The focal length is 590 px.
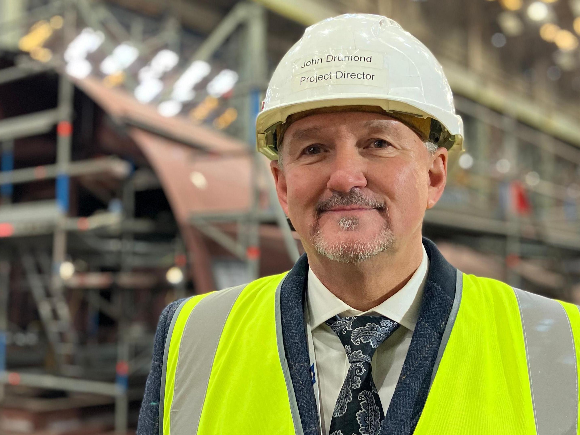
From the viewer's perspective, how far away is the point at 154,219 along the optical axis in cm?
851

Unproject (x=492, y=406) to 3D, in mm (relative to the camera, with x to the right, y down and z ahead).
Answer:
(490, 458, 1434)

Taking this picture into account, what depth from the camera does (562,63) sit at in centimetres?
2032

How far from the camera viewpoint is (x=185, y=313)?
1917 millimetres

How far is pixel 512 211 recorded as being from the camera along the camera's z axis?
8.65 metres

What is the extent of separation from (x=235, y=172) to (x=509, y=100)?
521 inches

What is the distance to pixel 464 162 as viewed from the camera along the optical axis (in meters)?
10.1

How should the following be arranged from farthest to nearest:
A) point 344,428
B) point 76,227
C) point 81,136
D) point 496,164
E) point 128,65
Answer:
point 128,65 → point 496,164 → point 81,136 → point 76,227 → point 344,428

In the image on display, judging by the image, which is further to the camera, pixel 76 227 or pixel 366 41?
pixel 76 227

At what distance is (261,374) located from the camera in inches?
63.3

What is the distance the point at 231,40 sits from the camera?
12544 mm

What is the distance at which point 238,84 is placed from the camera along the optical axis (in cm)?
1005

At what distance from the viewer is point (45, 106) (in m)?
8.40

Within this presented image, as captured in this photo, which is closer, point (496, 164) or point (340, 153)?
point (340, 153)

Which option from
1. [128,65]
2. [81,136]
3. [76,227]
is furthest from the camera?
[128,65]

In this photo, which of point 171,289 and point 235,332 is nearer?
point 235,332

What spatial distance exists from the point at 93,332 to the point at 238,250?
17.5ft

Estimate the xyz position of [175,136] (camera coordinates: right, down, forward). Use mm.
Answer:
(-1488, -1054, 7639)

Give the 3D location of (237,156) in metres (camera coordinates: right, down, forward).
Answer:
(-0.62, -0.73, 6.97)

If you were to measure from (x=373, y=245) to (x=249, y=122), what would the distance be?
251 inches

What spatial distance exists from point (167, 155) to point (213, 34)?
6.52 m

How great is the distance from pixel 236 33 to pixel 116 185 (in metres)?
6.11

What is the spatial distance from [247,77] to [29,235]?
13.5ft
